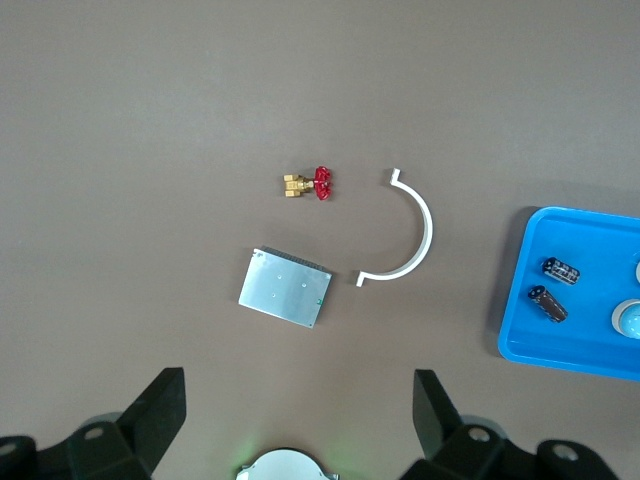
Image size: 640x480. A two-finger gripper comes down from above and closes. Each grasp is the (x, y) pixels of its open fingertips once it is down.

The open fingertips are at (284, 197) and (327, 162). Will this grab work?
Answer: Yes

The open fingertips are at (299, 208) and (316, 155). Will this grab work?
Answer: Yes

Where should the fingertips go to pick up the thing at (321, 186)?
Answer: [[280, 184], [335, 179]]

